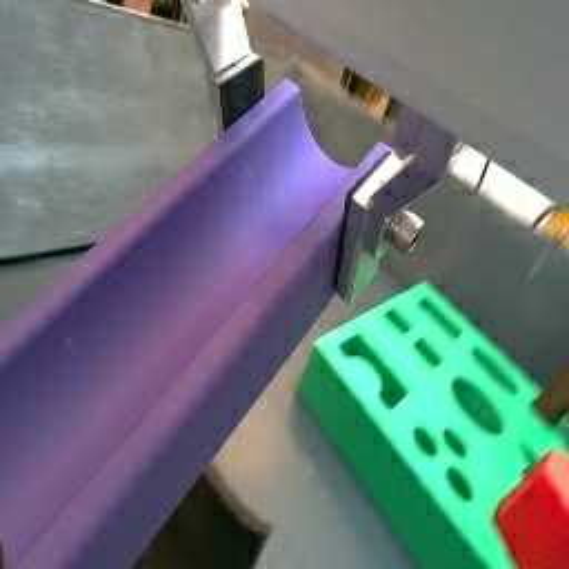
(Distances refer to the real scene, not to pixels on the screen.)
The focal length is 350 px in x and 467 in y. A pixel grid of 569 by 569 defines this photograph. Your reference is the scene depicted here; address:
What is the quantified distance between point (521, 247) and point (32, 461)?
0.53 m

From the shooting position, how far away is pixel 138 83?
416 mm

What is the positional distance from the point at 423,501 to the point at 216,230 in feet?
0.69

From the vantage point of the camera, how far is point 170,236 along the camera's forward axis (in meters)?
0.17

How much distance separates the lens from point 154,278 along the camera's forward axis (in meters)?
0.17

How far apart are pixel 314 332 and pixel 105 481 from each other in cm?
30.7

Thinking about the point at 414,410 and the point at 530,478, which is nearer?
the point at 530,478

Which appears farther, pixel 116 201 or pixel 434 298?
pixel 434 298

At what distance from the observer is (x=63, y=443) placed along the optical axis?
0.459 ft

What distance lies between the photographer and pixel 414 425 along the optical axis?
285 mm

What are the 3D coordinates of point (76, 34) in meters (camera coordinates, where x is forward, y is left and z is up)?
(0.373, 0.219, 0.204)

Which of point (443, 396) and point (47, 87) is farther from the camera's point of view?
point (47, 87)

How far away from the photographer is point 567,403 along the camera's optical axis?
0.34 metres

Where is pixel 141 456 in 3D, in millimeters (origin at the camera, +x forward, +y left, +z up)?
(117, 47, -44)

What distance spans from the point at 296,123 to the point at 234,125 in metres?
0.04

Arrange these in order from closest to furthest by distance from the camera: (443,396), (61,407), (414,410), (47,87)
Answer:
(61,407) < (414,410) < (443,396) < (47,87)

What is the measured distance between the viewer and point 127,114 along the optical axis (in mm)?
402

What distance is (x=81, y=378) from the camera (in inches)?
5.87

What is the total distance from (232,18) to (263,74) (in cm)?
2.9

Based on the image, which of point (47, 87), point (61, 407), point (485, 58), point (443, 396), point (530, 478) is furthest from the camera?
point (47, 87)

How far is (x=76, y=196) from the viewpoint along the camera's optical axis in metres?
0.35

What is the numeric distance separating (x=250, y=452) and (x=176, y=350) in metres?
0.14

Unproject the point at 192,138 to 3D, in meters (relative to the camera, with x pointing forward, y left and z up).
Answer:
(0.459, 0.114, 0.145)
